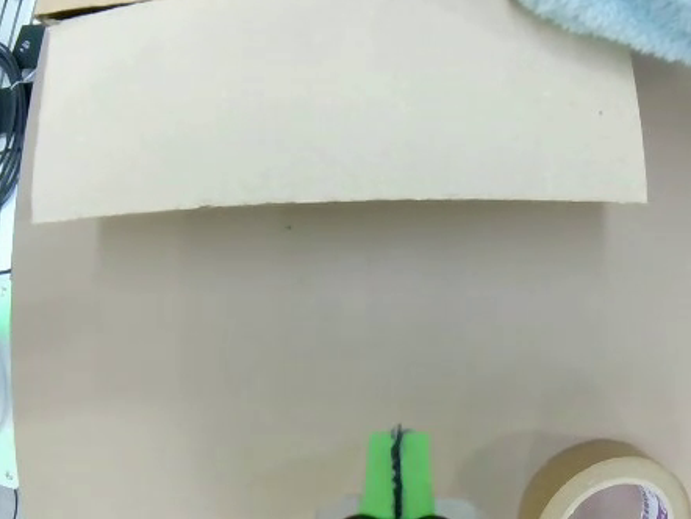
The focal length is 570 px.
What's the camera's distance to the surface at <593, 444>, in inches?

13

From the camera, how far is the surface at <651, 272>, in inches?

14

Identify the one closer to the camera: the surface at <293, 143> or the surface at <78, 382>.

surface at <293, 143>

